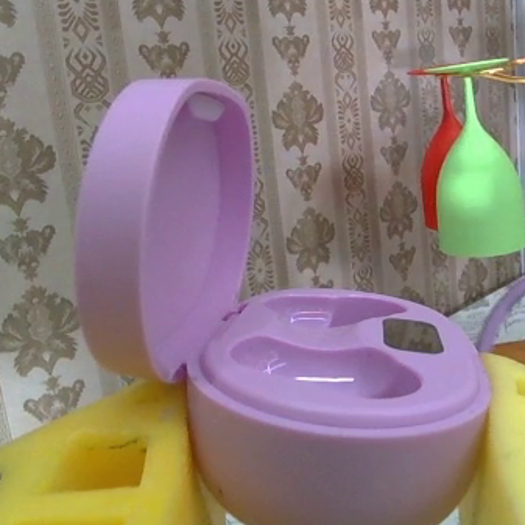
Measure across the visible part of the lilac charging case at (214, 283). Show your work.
Physical span ≈ 5.7 cm
Endpoints: (90, 152), (439, 521)
Apparent span = √((439 − 90)² + (521 − 152)²) = 508 px
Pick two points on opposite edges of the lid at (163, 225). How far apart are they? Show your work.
Physical span ≈ 3.5 cm
Endpoints: (148, 377), (178, 79)
Apparent span = √((178 − 148)² + (377 − 79)²) = 300 px
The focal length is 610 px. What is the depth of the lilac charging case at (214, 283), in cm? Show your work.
Depth = focal length × physical span ÷ apparent span = 610 × 5.7 ÷ 508 = 6.8 cm
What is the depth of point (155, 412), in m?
0.07
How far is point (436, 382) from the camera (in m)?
0.07
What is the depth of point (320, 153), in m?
0.67
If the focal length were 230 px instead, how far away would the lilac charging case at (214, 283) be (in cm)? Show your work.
Depth = focal length × physical span ÷ apparent span = 230 × 5.7 ÷ 508 = 2.6 cm
